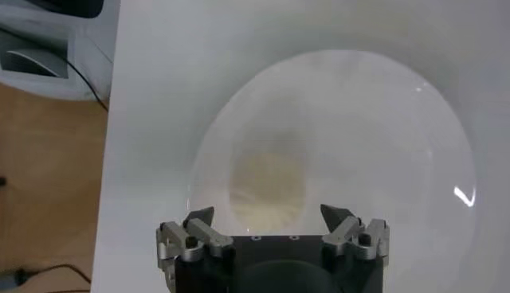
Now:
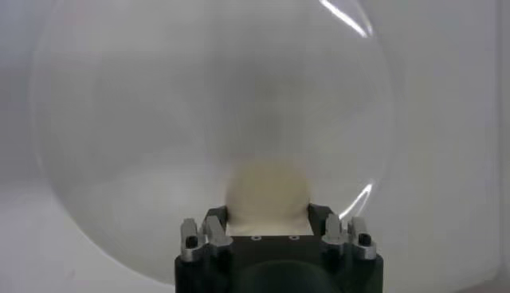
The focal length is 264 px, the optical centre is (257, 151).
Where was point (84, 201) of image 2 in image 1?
hidden
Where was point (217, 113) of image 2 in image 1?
[321, 195]
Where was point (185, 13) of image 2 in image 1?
[318, 111]
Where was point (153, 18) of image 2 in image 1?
[294, 111]
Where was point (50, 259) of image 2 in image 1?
[162, 278]
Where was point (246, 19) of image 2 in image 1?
[365, 124]
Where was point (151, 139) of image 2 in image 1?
[265, 204]
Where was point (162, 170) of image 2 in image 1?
[266, 231]
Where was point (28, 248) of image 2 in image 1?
[150, 264]
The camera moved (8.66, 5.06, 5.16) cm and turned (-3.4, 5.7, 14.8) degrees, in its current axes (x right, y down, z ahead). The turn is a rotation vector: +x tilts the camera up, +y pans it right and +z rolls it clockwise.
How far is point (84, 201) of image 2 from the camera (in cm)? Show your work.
Match in image 1: hidden, so can't triangulate
Depth by eye ≈ 21.4 cm
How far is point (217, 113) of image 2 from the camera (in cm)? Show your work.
Match in image 1: (321, 195)
Lens distortion: small
With the camera's turn undone = (321, 195) rotated by (3.4, -5.7, -14.8) degrees = (301, 165)
Shift in x = 301 - 217 = 84 px
Pixels from centre = 301 - 257 = 44 px
Depth = (focal length * move right - pixels from centre * move ahead) / shift = (264 * 8.66 - 44 * 5.16) / 84 = (2286.24 - 227.04) / 84 = 2059.2 / 84 = 24.5 cm
